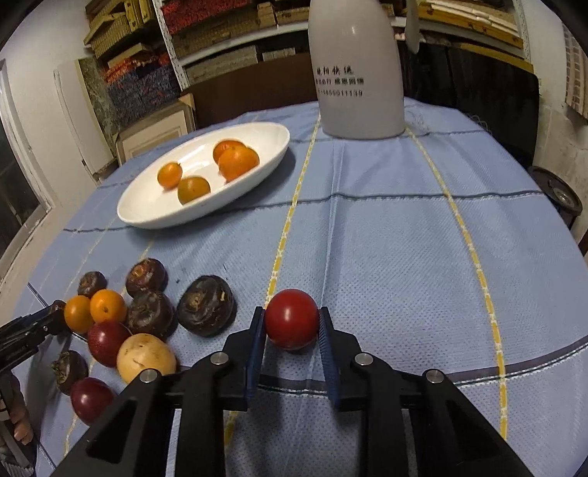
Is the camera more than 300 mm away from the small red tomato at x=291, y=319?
No
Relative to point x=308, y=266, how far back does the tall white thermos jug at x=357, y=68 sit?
77 mm
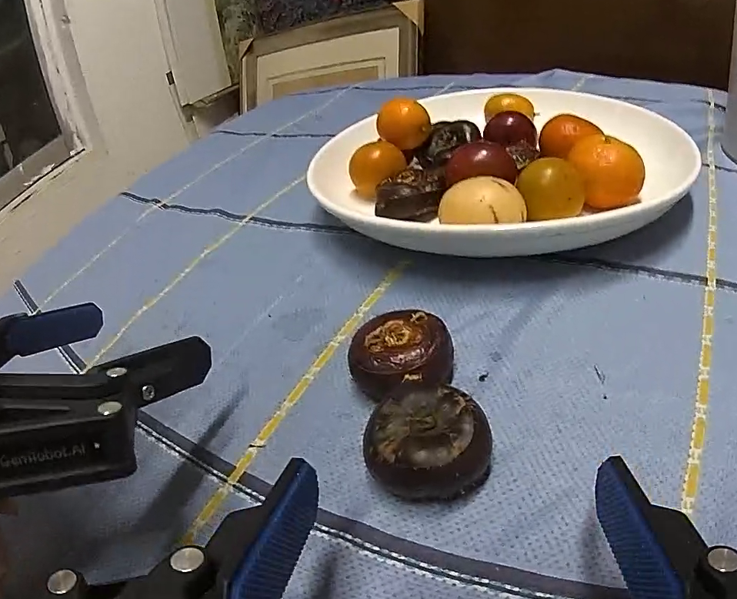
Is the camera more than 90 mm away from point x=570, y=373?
Yes
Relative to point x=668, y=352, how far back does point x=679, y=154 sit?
80 mm
